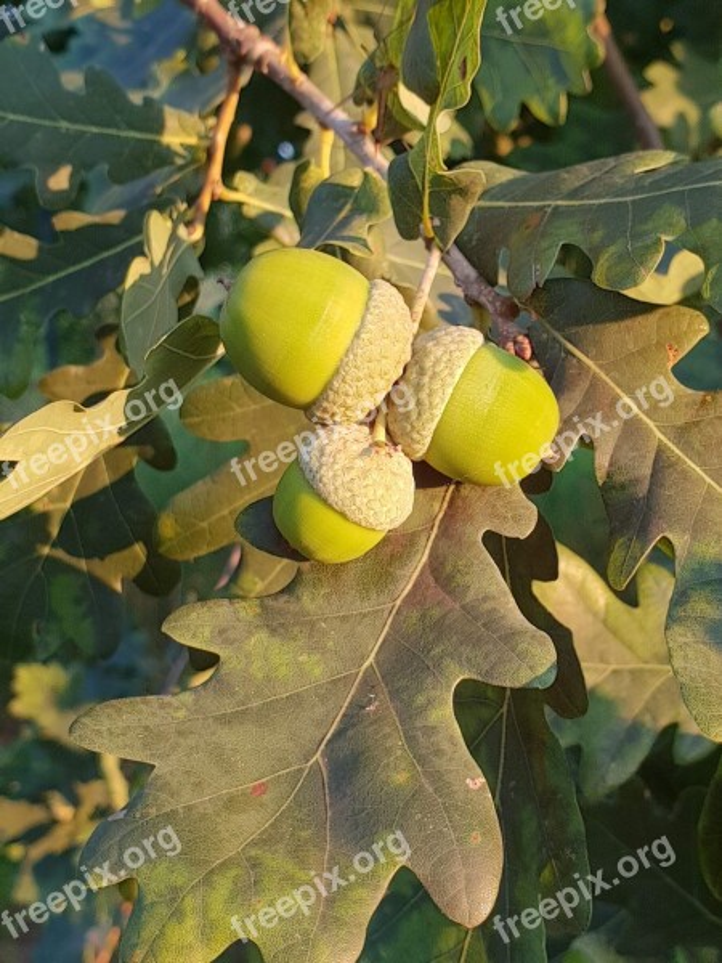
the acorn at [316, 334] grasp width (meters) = 0.020
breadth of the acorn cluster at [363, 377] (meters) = 0.047
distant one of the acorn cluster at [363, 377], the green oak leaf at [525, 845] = green oak leaf
